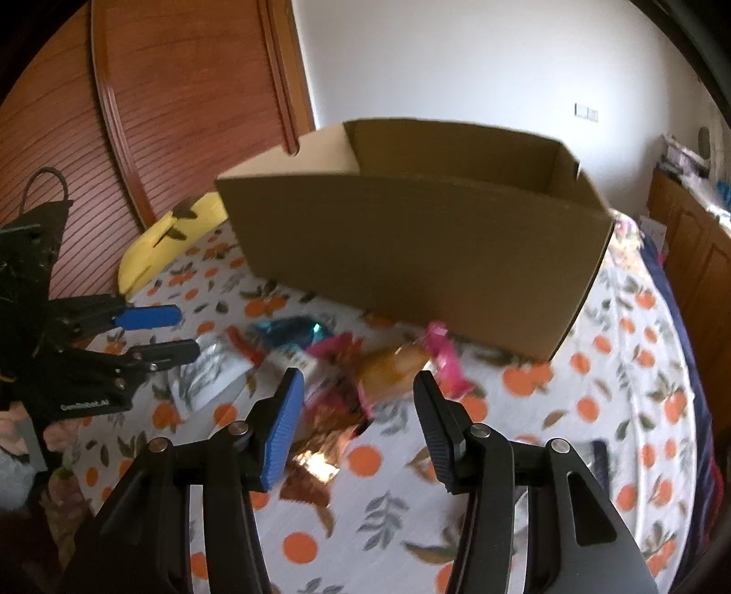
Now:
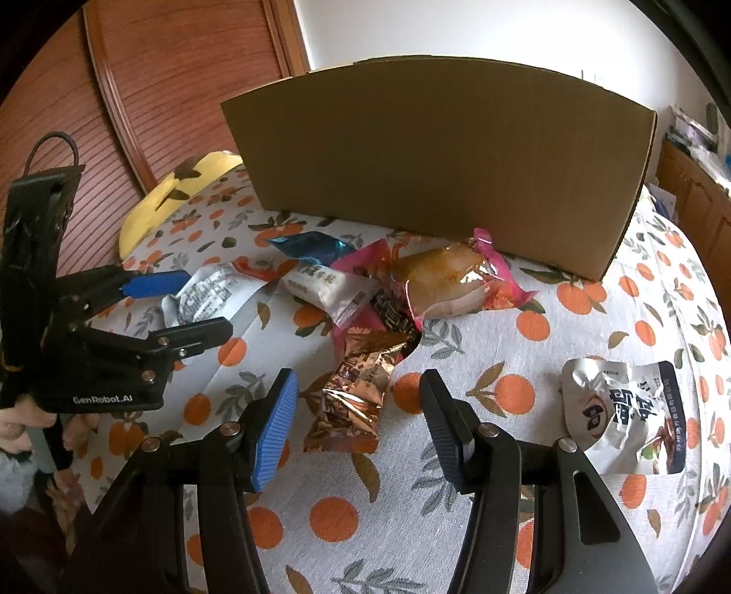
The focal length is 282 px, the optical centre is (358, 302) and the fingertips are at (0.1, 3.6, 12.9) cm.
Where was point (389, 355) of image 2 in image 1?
[345, 433]
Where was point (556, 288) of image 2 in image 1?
[502, 373]
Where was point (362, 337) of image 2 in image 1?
[328, 414]
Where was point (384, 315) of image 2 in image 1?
[345, 398]
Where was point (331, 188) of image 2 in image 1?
[312, 271]
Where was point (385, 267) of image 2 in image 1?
[349, 357]
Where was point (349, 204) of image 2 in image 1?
[329, 285]
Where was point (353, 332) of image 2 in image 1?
[321, 409]
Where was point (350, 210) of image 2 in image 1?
[328, 290]
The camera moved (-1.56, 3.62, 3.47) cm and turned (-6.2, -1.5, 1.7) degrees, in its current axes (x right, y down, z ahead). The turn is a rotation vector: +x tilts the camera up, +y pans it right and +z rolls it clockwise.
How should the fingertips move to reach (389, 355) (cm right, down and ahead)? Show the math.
Match in image 1: (345, 433)
Lens distortion: too large to triangulate
Depth ~ 12.1 cm
Right of the camera = (x - centre x) * depth / focal length = (389 - 358) * 12.1 / 282 = 1.3 cm
Down from the camera = (y - centre y) * depth / focal length = (355 - 302) * 12.1 / 282 = 2.3 cm
Offset = (right, down, depth) - fingertips = (1.3, 2.3, 12.1) - (0.1, 3.6, 12.9) = (1.2, -1.3, -0.8) cm
Between the fingers? maybe
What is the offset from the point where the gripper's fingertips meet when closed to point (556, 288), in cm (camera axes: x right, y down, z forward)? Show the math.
Match in image 1: (502, 373)
Lens distortion: too large to triangulate
Depth ~ 14.5 cm
Right of the camera ~ 12.4 cm
Down from the camera ~ -0.9 cm
Offset = (right, down, depth) - fingertips = (12.4, -0.9, 14.5) - (0.1, 3.6, 12.9) = (12.3, -4.5, 1.6) cm
Between the fingers? no
